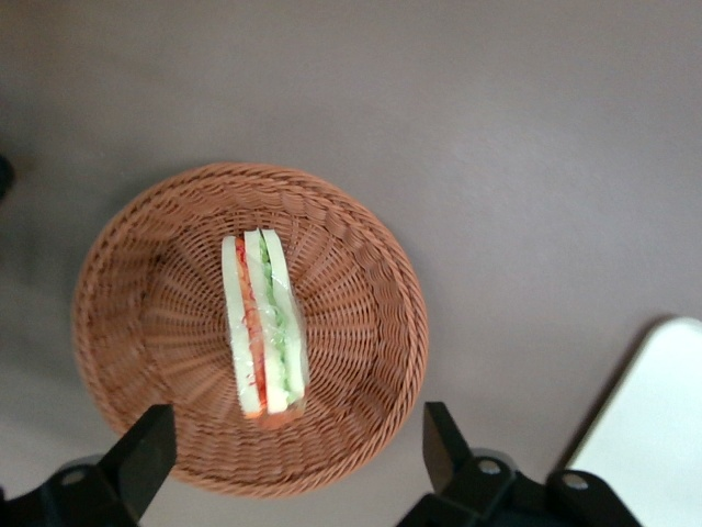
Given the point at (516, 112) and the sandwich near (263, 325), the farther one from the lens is the point at (516, 112).
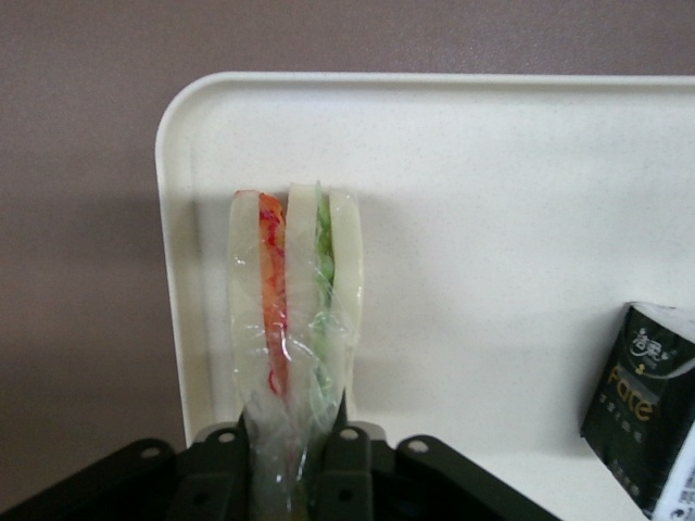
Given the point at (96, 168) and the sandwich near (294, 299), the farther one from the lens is the point at (96, 168).
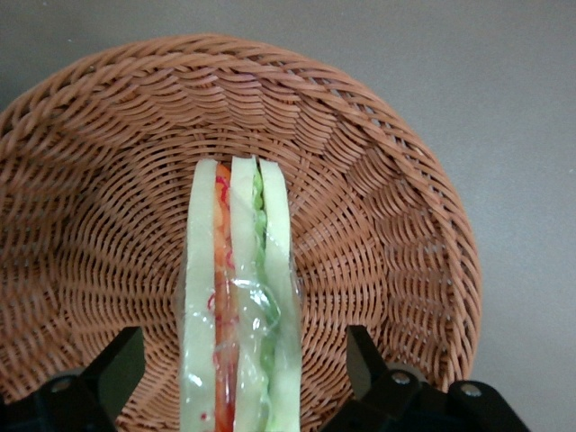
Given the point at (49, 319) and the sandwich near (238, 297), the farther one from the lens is the point at (49, 319).
